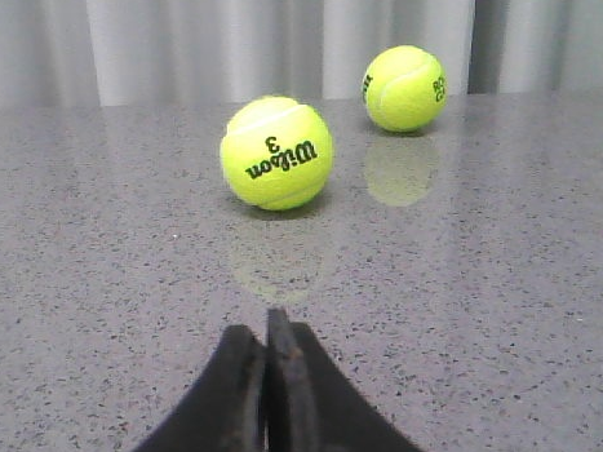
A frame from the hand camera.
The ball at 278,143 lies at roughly 352 mm from the camera.
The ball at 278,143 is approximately 65 mm in width.
